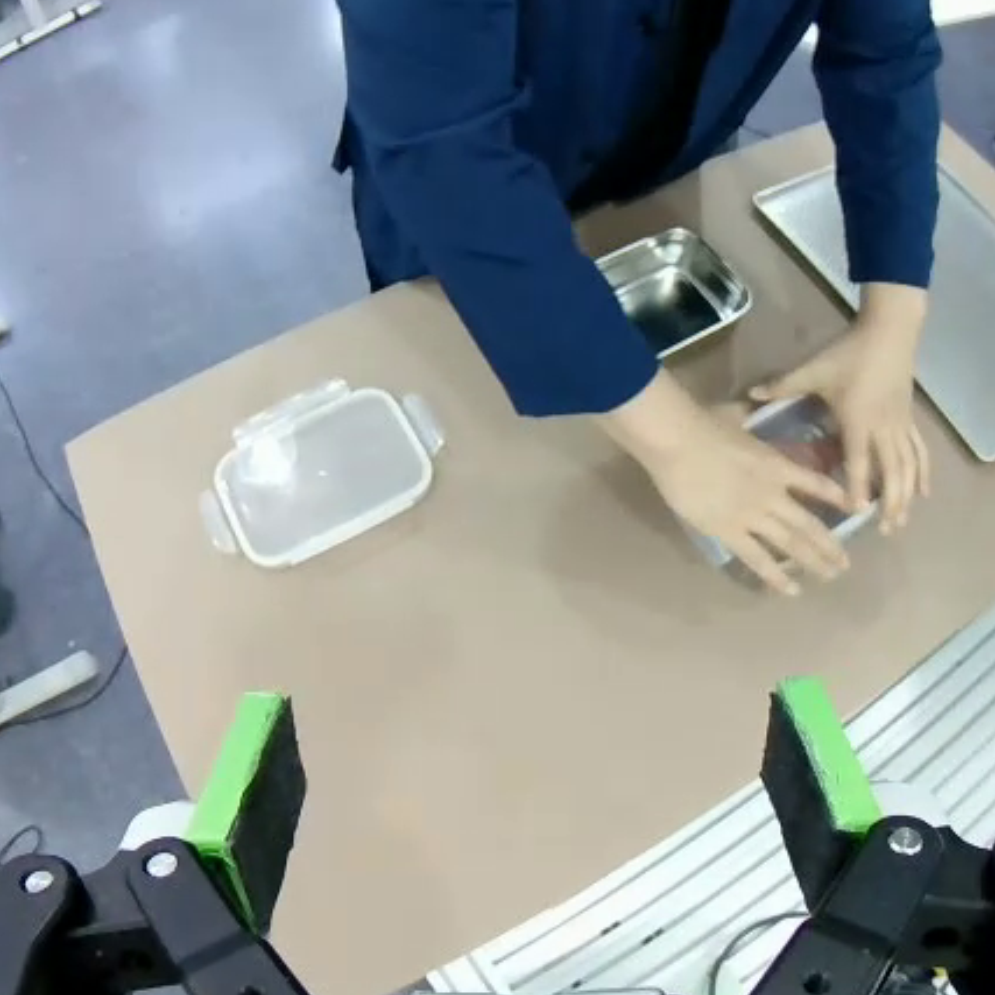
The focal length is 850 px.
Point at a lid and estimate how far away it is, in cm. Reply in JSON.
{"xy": [329, 462], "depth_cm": 76.3}
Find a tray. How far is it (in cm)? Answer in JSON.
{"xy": [681, 297], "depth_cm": 86.8}
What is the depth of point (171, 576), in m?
0.712
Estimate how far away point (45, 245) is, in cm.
201.5
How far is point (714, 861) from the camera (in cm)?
74.0
